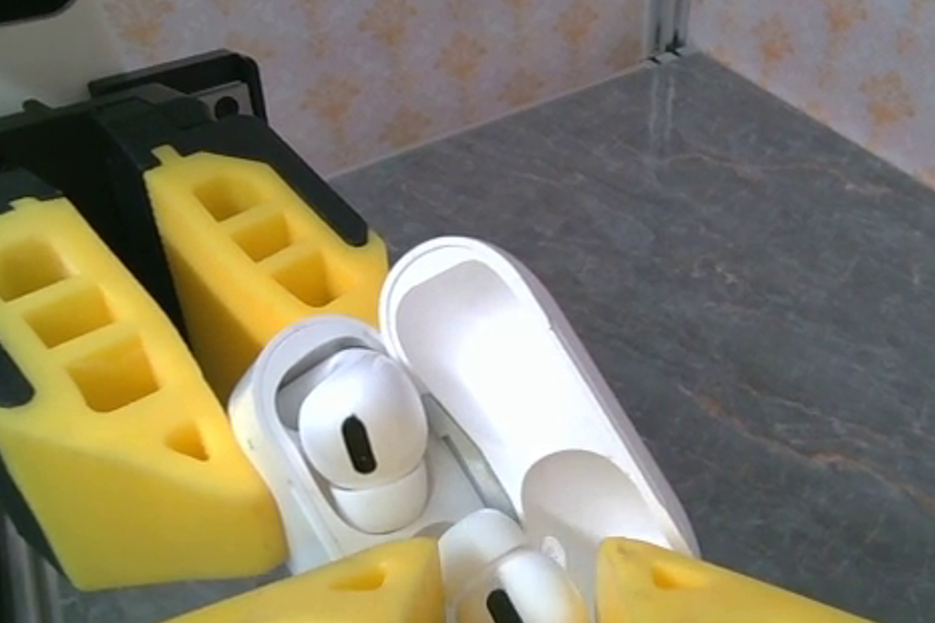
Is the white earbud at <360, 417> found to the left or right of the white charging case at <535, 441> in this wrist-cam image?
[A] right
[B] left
B
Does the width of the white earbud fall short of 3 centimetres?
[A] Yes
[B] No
A
